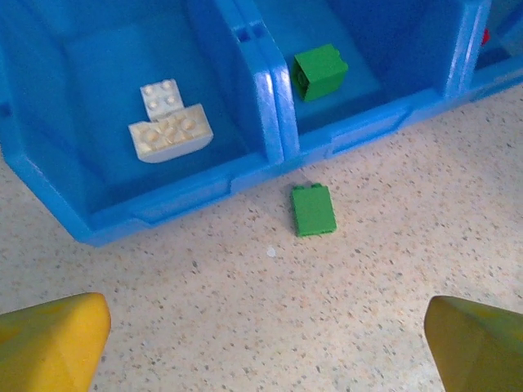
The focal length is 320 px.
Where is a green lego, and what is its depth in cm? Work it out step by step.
Pixel: (319, 71)
Edge pixels: (310, 50), (328, 93)
Apparent span = √((328 - 310)² + (93 - 50)²) = 47 px
Real span ≈ 4.2 cm
Distance from the camera = focal length · real span / apparent span = 320 · 4.2 / 47 = 28.6 cm
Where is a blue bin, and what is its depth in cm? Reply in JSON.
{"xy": [78, 57], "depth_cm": 31.4}
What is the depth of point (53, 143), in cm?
20.6
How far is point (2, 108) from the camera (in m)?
0.173
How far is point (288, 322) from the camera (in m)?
0.249
